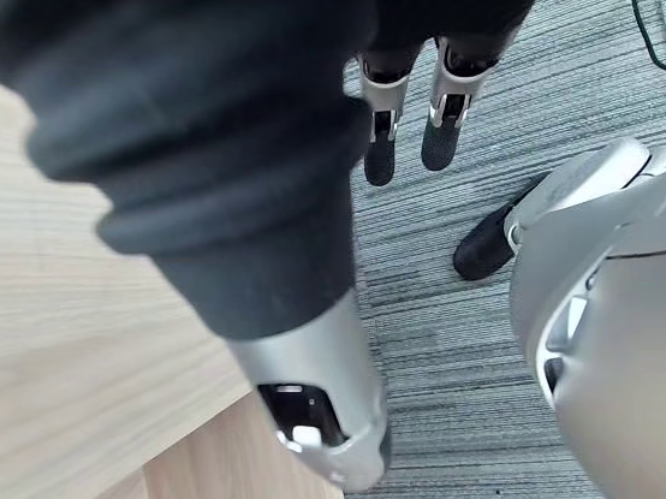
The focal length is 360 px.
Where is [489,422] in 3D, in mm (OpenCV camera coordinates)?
(241, 267, 551)

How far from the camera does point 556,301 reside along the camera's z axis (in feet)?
0.560

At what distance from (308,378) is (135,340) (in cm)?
24.2

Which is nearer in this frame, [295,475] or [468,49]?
[468,49]

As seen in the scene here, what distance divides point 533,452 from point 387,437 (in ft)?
1.976

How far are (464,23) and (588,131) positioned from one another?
56.8cm

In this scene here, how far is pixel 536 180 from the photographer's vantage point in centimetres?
54.6

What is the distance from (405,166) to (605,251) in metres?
0.457

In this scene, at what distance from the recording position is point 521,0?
79 millimetres

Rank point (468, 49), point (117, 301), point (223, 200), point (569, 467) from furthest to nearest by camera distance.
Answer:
1. point (569, 467)
2. point (117, 301)
3. point (468, 49)
4. point (223, 200)

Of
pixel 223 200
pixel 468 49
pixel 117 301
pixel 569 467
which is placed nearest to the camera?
pixel 223 200

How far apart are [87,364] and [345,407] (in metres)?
0.221

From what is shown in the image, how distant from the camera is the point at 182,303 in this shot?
0.310 m

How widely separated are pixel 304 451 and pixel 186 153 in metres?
0.055

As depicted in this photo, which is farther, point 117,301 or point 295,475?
point 295,475

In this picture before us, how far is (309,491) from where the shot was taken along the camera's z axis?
0.547m

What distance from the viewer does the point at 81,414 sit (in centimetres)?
20.3

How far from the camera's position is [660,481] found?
107mm

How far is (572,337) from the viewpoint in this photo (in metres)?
0.156

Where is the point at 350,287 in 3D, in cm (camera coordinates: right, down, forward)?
(0.3, 0.7, 6.6)

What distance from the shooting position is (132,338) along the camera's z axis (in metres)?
0.252

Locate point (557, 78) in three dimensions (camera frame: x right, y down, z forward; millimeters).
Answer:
(315, -239, 542)

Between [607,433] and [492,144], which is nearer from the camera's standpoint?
[607,433]
